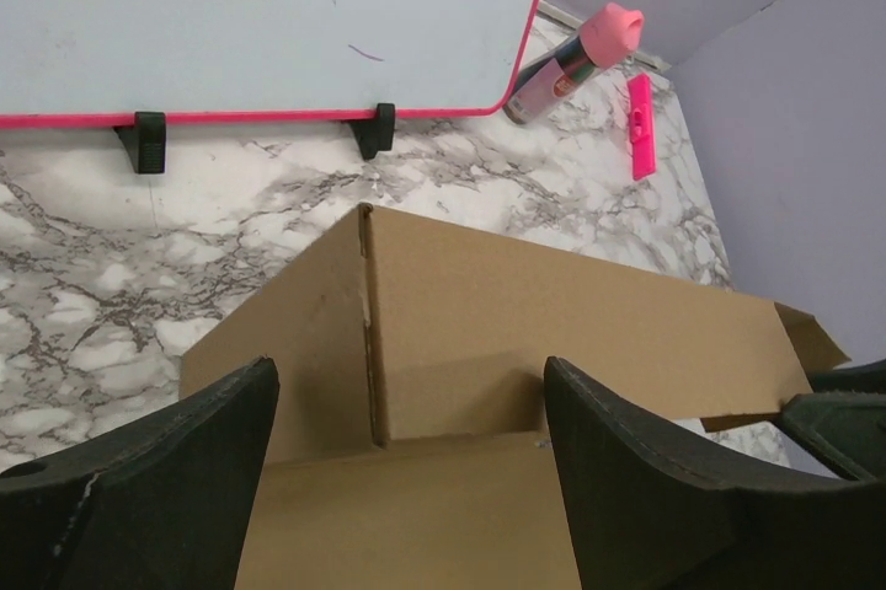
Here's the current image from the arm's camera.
Input: Direction in the image for moving the pink-capped bottle to the paper box near (x=412, y=318)? Answer up or down.
Output: down
Input: Where the pink-capped bottle is the reference, is the paper box near (x=412, y=318) right or left of it in the photo?
Output: left
Input: Which side of the image should the whiteboard near (x=94, y=60) move toward to become horizontally centred?
Output: right
Input: Vertical direction only, in the image: which way is the whiteboard near (x=94, y=60) from the paper box near (x=412, y=318), up or down?
Output: up
Input: Against the pink-capped bottle, is the paper box near (x=412, y=318) farther from or nearer to the camera? Reply farther or closer.
Output: closer
Input: Look at the whiteboard near (x=94, y=60). Is the paper box near (x=412, y=318) farther from the camera than that, or closer?
Output: closer
